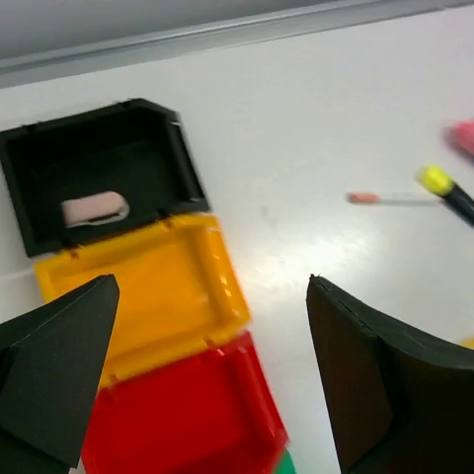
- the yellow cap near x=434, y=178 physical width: 3.0 centimetres
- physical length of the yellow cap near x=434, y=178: 4.2 centimetres
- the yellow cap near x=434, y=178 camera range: 49.4 centimetres
